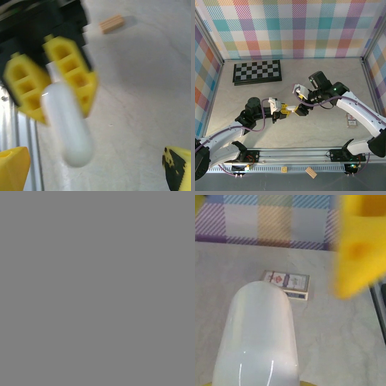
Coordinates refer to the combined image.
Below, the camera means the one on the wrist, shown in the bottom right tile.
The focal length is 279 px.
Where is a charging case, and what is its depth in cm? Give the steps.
Location: (254, 365)
Opposite edges: (213, 372), (299, 372)
Size in the image = 299 - 213 = 86 px
Physical size: about 2.0 cm
Distance = focal length * physical size / size in the image = 279 * 2.0 / 86 = 6.5 cm
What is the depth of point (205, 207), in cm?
73.5
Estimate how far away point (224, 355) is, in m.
0.067
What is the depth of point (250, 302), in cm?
8.3
